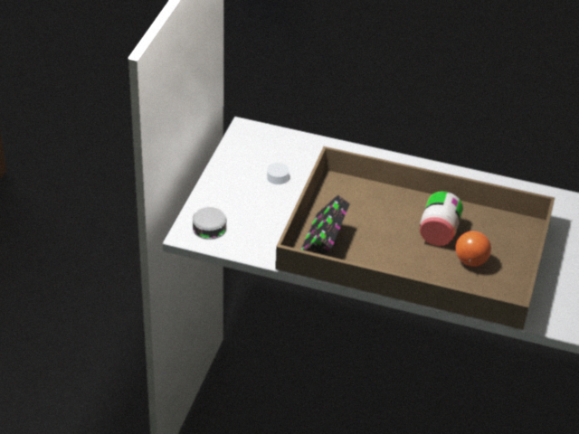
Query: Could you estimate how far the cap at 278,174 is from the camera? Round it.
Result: 3.3 m.
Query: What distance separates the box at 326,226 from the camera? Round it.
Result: 3.0 m.
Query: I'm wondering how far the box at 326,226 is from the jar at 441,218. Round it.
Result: 0.3 m.
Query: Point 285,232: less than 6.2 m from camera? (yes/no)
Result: Yes.
